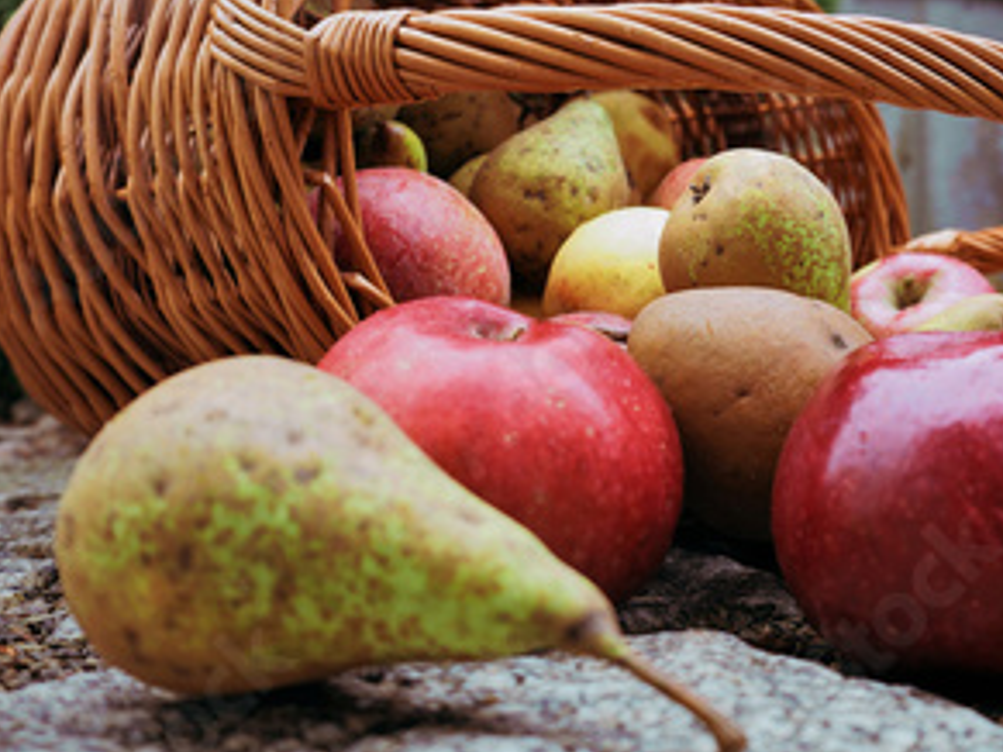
(1) Please report the distance between the lens and the pear stem at (666, 684). No need to be exact. Use a full sentence.
Solution: The camera sees the pear stem at (666, 684) at a depth of 259 millimetres.
(2) Between the brown speckled pear at (305, 543) and the spot at pixel (935, 446), which is further from where the shot was taken? Use a full sentence.
Solution: Seen from the camera, of the spot at pixel (935, 446) and the brown speckled pear at (305, 543) the further one is the spot at pixel (935, 446).
(3) Say the depth of the red apple at (973, 508). No need to be exact. Use a full sentence.
Solution: The distance between the lens and the red apple at (973, 508) is 312 millimetres.
(4) Is the spot at pixel (429, 212) in front of the spot at pixel (446, 598), as seen from the camera? (Y/N)
Solution: N
(5) Estimate the distance that separates the pear stem at (666, 684) and the brown speckled pear at (305, 543). No need to be exact. Use a full sentence.
Solution: A straight line from the pear stem at (666, 684) to the brown speckled pear at (305, 543) would be 68 millimetres long.
(6) Please compute the straight-line distance between the spot at pixel (635, 63) and the red apple at (973, 508). No need to be exact. Reply in plain English.
Solution: Straight-line distance, the spot at pixel (635, 63) to the red apple at (973, 508): 121 millimetres.
